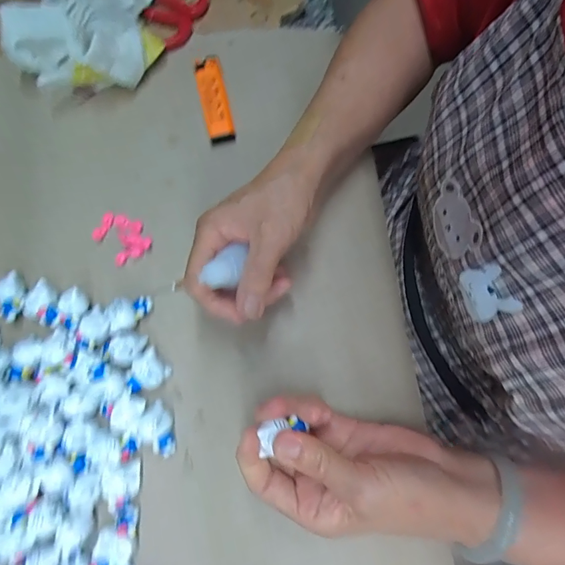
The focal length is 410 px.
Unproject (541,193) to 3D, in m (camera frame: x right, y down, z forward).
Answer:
(0.127, -0.043, 0.201)

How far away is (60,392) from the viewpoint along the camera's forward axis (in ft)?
0.985

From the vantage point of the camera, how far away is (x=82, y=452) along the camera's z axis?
0.289 meters

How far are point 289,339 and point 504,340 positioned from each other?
0.151 m

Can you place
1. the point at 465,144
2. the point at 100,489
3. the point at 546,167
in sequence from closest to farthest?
the point at 546,167 < the point at 465,144 < the point at 100,489

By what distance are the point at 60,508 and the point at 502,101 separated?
1.242 feet

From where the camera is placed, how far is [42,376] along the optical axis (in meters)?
0.302

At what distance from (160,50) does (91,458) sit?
34.9cm

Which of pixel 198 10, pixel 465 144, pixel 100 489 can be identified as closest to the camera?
pixel 465 144

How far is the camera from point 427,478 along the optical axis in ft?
0.744

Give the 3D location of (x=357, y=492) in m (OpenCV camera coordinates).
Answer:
(0.041, 0.114, 0.219)

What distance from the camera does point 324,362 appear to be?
1.066ft

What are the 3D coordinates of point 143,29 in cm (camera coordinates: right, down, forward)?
(-12.4, -22.6, 37.4)

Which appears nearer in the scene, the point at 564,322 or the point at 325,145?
the point at 564,322

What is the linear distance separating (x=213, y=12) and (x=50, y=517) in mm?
447

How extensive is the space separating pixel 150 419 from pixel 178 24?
0.353 metres

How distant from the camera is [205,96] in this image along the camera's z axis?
370 millimetres

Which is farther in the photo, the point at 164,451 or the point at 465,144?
the point at 164,451

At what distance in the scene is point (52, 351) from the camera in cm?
30.5

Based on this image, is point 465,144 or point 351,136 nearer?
point 465,144

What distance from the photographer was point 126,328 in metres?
0.313

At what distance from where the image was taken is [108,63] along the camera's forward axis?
1.137ft

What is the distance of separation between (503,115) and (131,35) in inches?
12.03
